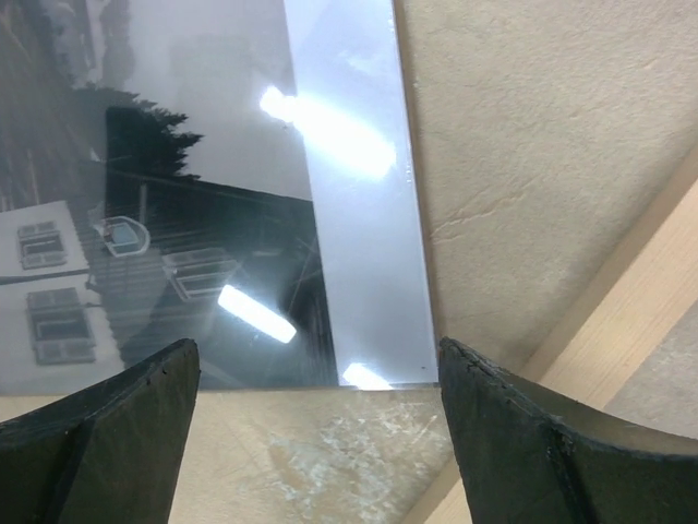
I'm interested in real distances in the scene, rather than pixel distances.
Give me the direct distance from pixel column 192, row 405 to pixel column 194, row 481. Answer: 91mm
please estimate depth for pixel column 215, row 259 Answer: 180mm
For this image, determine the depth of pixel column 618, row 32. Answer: 145mm
